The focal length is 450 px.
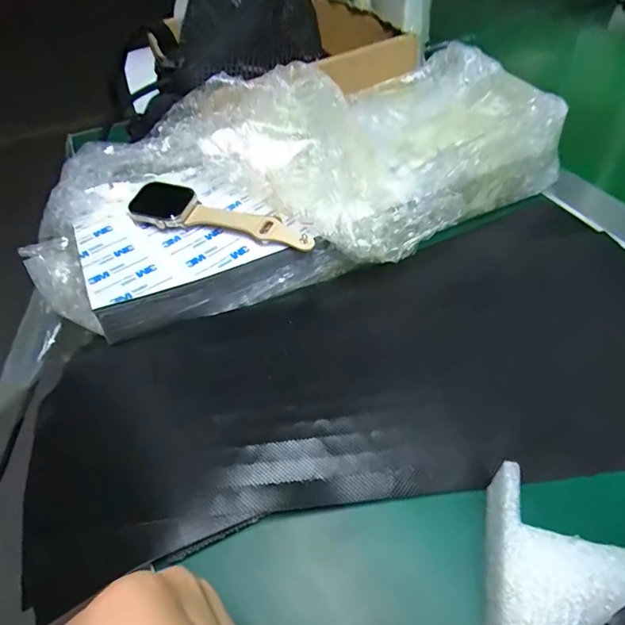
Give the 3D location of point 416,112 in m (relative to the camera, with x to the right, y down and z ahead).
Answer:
(0.084, -0.161, 0.358)

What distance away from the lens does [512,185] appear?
1.078 feet

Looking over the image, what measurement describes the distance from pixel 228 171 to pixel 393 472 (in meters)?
0.224

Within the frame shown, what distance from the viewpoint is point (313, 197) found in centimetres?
28.9

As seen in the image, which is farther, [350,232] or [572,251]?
[572,251]

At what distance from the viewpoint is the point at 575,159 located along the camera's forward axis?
0.835 metres

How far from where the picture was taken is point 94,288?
0.267 m

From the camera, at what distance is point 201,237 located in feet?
0.968

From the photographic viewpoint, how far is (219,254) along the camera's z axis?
284mm

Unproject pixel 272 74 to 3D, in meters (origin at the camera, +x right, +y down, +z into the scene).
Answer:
(-0.029, -0.174, 0.326)

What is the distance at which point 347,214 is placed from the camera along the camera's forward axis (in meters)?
0.273

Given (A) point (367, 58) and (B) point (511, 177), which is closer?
(B) point (511, 177)

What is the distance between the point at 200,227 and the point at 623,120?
0.784 meters

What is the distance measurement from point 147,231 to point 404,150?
7.52 inches

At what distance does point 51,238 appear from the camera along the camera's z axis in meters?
0.308

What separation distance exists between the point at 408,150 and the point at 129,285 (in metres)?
0.215

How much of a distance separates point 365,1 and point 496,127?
0.997 feet

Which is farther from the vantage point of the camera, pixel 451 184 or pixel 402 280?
pixel 402 280

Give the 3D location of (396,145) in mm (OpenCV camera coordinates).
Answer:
(62, -123, 328)

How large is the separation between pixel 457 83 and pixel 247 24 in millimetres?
172

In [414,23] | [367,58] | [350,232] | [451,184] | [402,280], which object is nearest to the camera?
[350,232]

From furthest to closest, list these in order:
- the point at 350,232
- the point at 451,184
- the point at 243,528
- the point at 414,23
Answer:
the point at 414,23 → the point at 451,184 → the point at 350,232 → the point at 243,528

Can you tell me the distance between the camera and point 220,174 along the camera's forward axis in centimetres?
31.7
